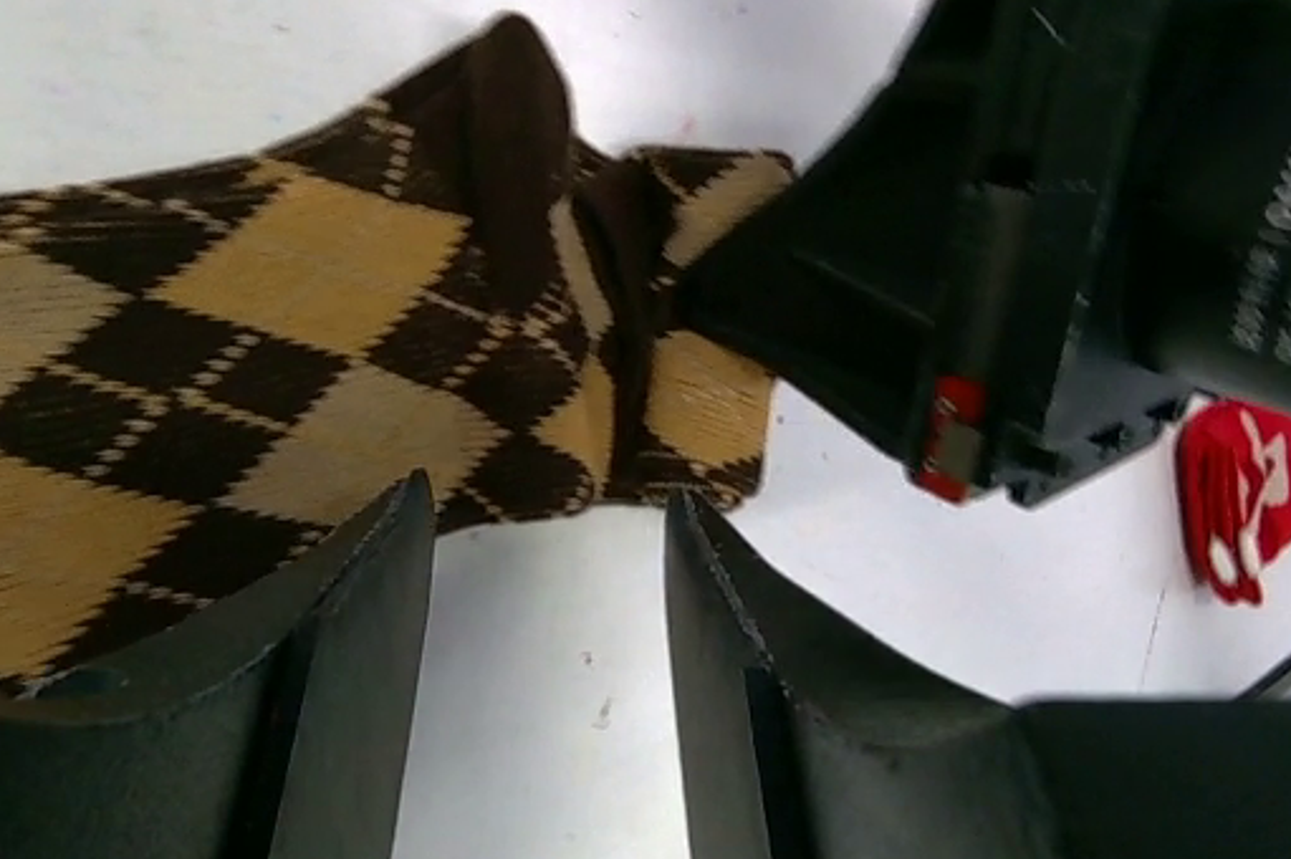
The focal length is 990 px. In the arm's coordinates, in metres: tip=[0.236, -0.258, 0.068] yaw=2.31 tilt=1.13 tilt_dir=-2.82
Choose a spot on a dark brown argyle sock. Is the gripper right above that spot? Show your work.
Dark brown argyle sock: pixel (77, 408)
Going straight down, the gripper lands at: (362, 498)
Error right in the image ≈ -0.054 m
Error up in the image ≈ 0.014 m
Image right, in the arm's axes = (cos(yaw), sin(yaw)) = (cos(2.31), sin(2.31)) = (-0.674, 0.739)
Image up, in the arm's axes = (-sin(yaw), cos(yaw)) = (-0.739, -0.674)
Move = error right × image right + error up × image up = -0.054 × (-0.674, 0.739) + 0.014 × (-0.739, -0.674) = (0.026, -0.049) m
New position = tip + move = (0.236, -0.258) + (0.026, -0.049) = (0.262, -0.307) m
Length of the move = √(0.026² + (-0.049)²) = 0.055 m
Lined up (within 0.02 m)? 0.055 ≥ 0.02, so no
